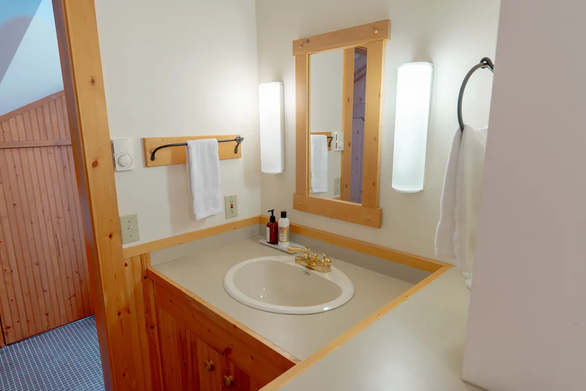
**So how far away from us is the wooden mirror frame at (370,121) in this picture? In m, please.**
1.528 metres

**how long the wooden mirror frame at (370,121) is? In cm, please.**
69.8 centimetres

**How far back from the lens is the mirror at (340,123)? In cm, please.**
164.4 centimetres

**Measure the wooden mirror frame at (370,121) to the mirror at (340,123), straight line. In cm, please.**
15.1 centimetres

